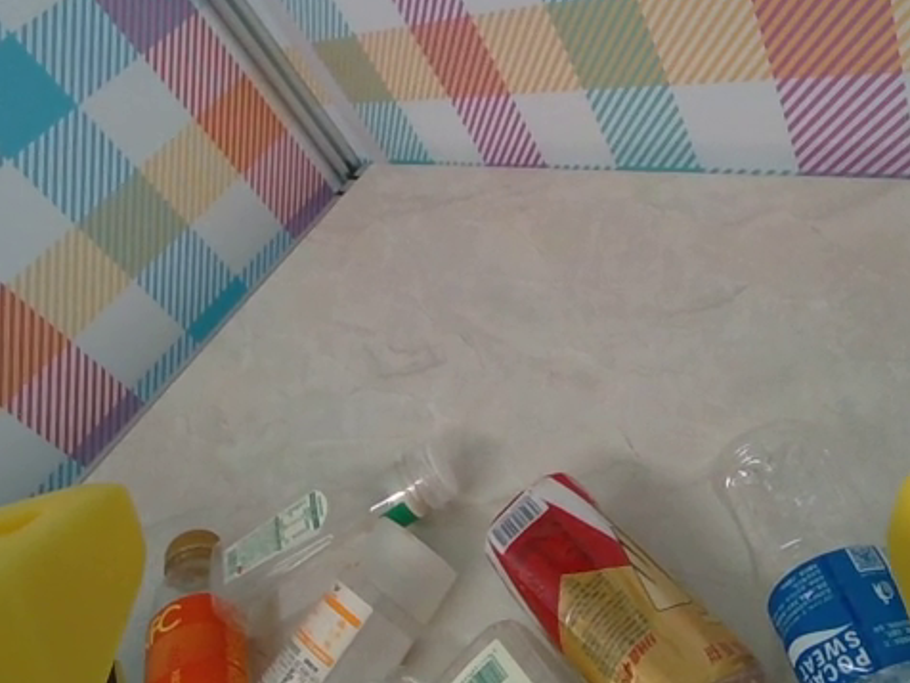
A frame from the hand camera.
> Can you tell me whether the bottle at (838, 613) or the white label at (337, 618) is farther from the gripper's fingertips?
white label
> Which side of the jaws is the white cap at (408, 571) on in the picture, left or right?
left
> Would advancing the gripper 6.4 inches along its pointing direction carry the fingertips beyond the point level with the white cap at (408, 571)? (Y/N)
N
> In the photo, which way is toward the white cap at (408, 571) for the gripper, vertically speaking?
down
